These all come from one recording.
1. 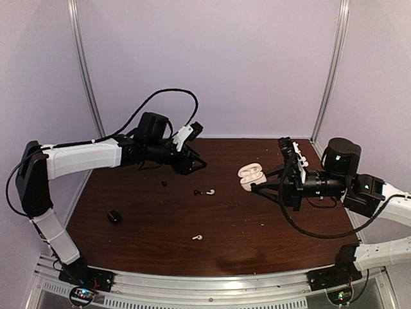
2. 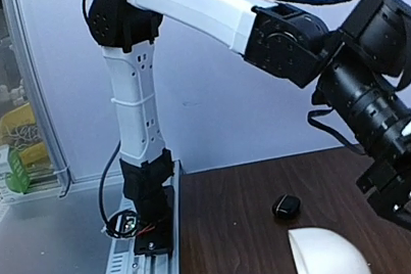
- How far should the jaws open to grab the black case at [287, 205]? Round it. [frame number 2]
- Approximately 5 cm
